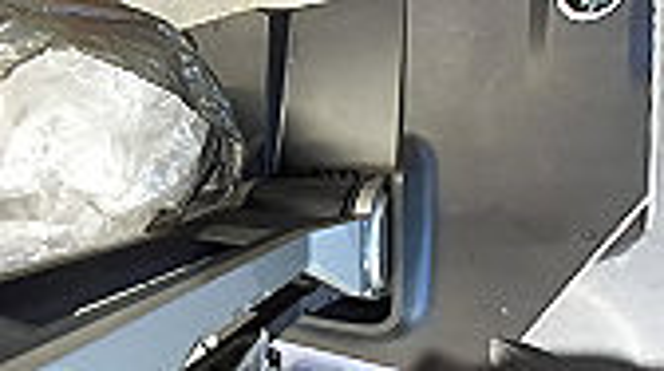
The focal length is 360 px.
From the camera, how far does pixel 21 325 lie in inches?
5.72

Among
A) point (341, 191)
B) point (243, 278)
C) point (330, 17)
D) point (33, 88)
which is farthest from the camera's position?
point (330, 17)

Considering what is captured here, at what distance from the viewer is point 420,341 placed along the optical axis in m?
0.394

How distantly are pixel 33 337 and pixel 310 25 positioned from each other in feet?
1.530

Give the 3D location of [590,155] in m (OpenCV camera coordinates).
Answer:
(0.251, -0.028, 0.344)

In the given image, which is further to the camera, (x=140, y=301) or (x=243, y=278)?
(x=243, y=278)

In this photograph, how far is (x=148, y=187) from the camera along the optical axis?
11.67 inches

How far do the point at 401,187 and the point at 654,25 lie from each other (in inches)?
10.47

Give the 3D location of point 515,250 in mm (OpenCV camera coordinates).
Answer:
(189, 67, 365)

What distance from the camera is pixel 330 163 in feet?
1.629

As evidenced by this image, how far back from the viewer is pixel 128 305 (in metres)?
0.152

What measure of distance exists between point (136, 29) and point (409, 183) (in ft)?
0.983

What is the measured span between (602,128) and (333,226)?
0.276 metres

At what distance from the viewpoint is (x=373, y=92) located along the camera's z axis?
47.3 centimetres

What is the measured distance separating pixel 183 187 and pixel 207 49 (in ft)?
0.993

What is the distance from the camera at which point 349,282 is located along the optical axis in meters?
0.320

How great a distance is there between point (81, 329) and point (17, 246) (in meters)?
0.168

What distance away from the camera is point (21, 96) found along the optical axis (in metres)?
0.247

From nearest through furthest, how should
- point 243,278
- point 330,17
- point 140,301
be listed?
point 140,301 < point 243,278 < point 330,17

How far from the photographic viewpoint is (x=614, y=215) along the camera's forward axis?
33.4cm

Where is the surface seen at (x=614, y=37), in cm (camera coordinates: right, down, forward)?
(26.3, -13.7, 32.9)

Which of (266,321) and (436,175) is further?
(436,175)

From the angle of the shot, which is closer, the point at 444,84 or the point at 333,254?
the point at 333,254
